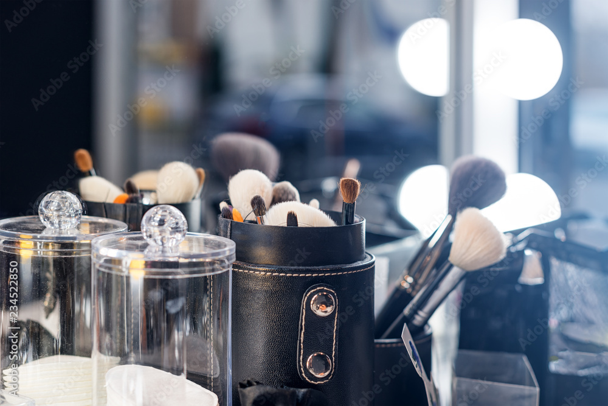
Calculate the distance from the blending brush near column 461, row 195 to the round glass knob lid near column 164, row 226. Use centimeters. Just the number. 23.6
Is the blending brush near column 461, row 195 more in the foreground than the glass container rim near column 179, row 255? No.
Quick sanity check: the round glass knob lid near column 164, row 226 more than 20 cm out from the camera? Yes.
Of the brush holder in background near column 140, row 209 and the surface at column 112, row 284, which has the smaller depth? surface at column 112, row 284
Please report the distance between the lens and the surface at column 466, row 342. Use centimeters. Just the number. 63.2
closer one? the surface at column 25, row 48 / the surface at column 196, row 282 surface at column 196, row 282
